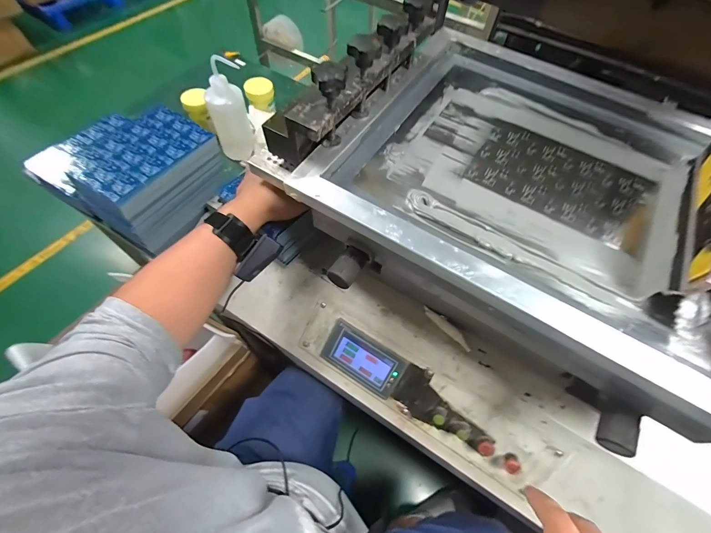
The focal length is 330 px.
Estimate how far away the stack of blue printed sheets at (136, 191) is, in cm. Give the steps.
Edge pixels: (48, 147), (182, 236)
Actual size ≈ 28.1 cm
Apparent size = sqrt((182 - 48)^2 + (236 - 147)^2) = 161 px
Depth = focal length * actual size / apparent size = 330 * 28.1 / 161 = 57.6 cm
